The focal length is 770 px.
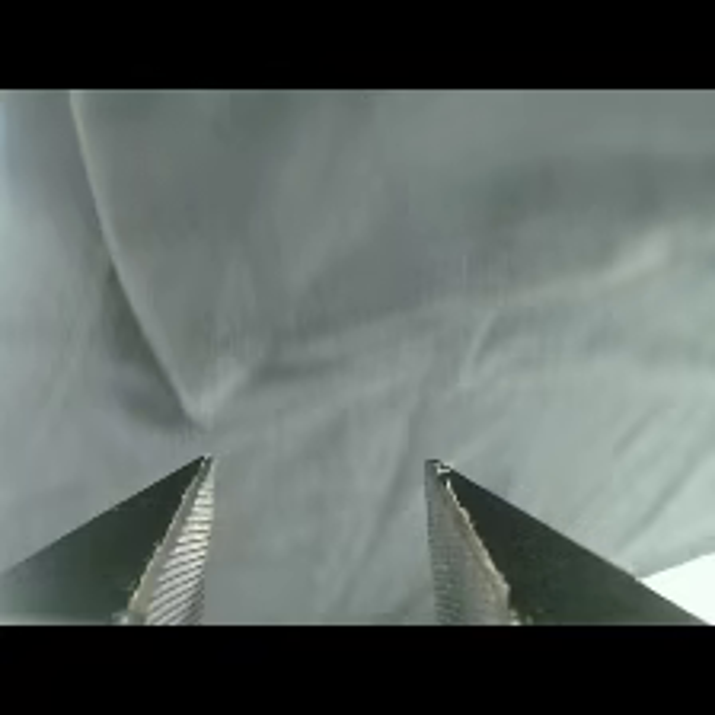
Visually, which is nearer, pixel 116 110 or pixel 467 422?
pixel 116 110

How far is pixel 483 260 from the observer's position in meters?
0.242

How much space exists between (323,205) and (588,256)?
4.51 inches

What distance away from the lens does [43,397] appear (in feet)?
0.622

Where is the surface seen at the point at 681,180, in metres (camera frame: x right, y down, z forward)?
(0.123, -0.067, 0.270)

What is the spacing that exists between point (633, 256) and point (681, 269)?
3.4 cm

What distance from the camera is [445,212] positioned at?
0.730 feet

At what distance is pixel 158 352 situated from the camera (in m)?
0.200

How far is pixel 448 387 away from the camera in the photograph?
27.1 centimetres

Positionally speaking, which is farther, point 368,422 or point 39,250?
point 368,422

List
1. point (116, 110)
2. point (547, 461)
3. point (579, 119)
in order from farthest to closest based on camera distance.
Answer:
point (547, 461)
point (579, 119)
point (116, 110)

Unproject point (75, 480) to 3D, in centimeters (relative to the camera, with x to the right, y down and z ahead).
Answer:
(-7.0, 3.0, 20.9)

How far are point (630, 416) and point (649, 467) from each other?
5.6 centimetres

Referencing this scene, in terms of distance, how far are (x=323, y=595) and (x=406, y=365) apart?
0.356ft

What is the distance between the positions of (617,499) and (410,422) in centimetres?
17.6

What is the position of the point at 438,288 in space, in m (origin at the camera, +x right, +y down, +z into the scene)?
(0.033, -0.025, 0.240)

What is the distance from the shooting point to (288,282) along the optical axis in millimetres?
208

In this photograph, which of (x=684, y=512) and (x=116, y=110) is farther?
(x=684, y=512)

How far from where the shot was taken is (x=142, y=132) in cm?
16.5

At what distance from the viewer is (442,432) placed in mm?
285

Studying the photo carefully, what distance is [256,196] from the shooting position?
18.8 cm

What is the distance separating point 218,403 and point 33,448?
0.051m

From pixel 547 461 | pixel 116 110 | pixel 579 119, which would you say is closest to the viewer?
pixel 116 110
